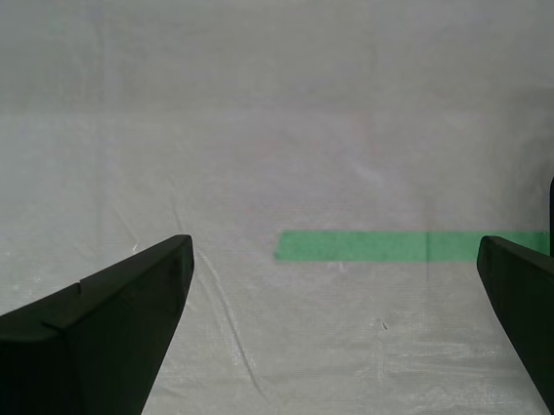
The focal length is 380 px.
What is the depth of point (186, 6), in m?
0.243
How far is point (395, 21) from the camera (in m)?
0.243
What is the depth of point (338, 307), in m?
0.240
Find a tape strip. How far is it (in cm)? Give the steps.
Position in the image: (298, 246)
Opposite edges: (278, 246), (548, 247)
Span in pixels = sqrt((548 - 278)**2 + (247 - 246)**2) = 270 px
Real span ~ 17.4 cm
Depth = focal length * real span / span in pixels = 380 * 17.4 / 270 = 24.5 cm
